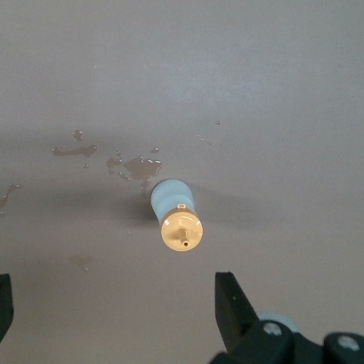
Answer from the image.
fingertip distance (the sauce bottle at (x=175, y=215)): 281mm
